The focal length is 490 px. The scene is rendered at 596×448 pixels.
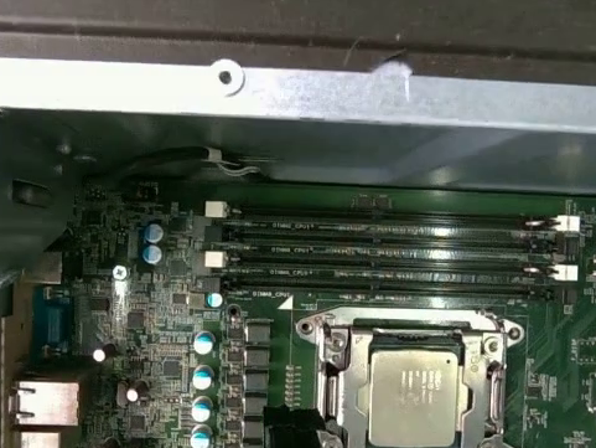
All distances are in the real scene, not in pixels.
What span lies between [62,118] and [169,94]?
0.067m

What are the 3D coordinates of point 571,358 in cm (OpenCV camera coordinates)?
(12.5, 6.1, 22.9)

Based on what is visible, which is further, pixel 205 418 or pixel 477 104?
pixel 205 418

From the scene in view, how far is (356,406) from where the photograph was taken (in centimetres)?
21.0

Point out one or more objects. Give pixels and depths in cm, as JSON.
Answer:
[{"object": "cpu cover", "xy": [340, 365], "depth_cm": 21.3}]

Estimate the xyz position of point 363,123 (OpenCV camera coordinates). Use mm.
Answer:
(9, -14, 70)

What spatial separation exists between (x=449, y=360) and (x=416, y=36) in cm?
17.5

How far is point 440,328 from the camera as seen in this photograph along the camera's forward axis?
220 millimetres

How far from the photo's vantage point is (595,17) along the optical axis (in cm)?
7.1

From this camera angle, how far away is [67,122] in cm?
12.1

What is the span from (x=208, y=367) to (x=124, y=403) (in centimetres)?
3.9

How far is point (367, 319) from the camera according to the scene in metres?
0.218

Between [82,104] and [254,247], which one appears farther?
[254,247]

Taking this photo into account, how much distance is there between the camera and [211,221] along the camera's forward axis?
212mm

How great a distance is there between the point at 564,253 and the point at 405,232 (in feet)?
0.212

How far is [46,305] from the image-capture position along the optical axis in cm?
19.6

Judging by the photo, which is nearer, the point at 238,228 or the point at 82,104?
the point at 82,104

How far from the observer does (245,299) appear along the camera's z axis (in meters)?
0.213
